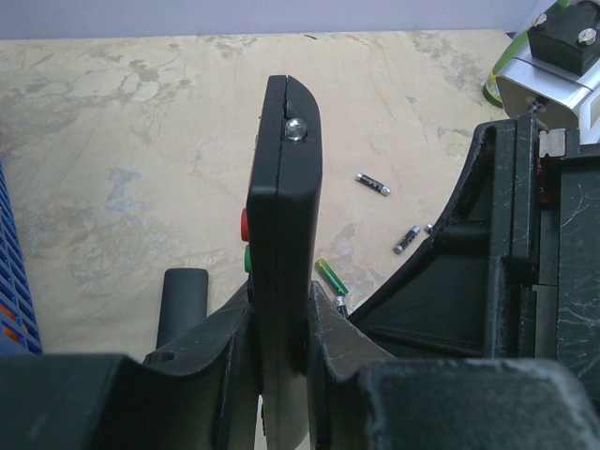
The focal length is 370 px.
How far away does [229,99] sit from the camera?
47.3cm

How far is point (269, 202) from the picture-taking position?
64mm

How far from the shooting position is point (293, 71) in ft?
1.742

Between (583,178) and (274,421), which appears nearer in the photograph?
(583,178)

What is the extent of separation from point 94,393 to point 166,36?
59.6 centimetres

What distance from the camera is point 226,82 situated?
490mm

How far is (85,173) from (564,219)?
406 millimetres

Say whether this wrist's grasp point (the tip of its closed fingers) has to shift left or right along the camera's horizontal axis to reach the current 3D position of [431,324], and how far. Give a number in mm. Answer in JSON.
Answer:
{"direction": "right", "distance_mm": 52}

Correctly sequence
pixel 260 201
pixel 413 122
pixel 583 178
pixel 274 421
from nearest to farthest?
pixel 260 201, pixel 583 178, pixel 274 421, pixel 413 122

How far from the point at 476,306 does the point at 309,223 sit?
0.077 meters

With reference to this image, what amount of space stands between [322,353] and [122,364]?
48 millimetres

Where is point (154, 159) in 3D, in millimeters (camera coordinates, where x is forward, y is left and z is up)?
(398, 166, 74)

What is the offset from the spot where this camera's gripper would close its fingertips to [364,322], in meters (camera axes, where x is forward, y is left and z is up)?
(-0.005, -0.031, -0.013)

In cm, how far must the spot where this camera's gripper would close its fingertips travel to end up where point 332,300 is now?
21.1

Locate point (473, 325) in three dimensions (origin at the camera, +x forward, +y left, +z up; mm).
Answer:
(117, -54, -31)

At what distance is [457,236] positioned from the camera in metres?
0.121

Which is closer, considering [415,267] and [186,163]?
[415,267]

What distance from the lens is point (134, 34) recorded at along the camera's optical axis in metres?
0.503

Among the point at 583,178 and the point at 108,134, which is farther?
the point at 108,134

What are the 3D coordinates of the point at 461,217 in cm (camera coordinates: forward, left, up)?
(12.6, -5.4, 0.3)

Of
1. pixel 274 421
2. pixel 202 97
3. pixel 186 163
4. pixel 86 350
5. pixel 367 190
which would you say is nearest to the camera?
pixel 274 421

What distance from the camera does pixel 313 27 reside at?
0.595 m

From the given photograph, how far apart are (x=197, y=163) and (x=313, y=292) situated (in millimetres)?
322

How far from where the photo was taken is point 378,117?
0.512 m

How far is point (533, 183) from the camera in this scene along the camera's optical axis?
0.107m

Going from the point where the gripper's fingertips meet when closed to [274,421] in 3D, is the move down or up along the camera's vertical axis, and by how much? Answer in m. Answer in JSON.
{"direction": "down", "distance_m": 0.045}
